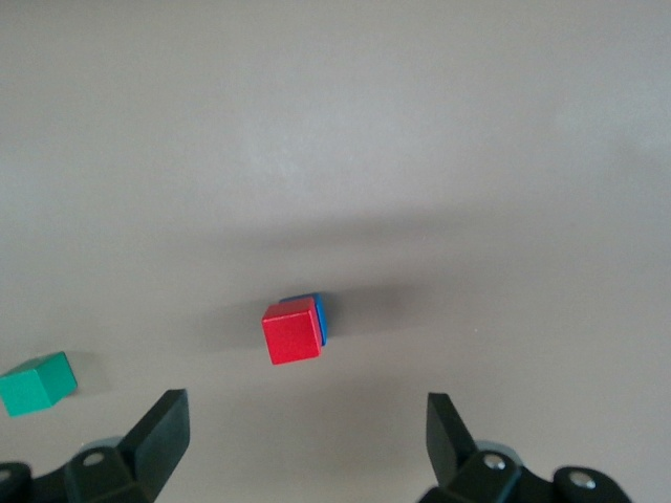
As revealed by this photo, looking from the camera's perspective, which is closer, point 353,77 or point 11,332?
point 353,77

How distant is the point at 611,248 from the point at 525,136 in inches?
6.81

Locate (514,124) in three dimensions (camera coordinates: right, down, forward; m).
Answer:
(0.199, -0.146, 0.455)

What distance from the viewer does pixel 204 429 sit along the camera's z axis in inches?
20.22

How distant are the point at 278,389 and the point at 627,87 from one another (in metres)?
0.538

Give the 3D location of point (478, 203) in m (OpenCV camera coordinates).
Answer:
(0.163, -0.057, 0.470)

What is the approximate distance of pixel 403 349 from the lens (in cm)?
49.9

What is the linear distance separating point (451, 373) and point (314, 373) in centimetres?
17.1

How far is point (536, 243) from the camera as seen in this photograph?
1.572 ft

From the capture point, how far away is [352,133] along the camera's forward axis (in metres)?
0.455

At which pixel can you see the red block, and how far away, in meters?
(291, 329), 0.394 meters

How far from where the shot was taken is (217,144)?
17.89 inches

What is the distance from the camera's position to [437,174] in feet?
1.521

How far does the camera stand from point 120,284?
1.575ft

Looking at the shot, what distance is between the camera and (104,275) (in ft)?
1.568

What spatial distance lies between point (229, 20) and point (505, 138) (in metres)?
0.331

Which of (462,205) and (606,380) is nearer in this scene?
(462,205)
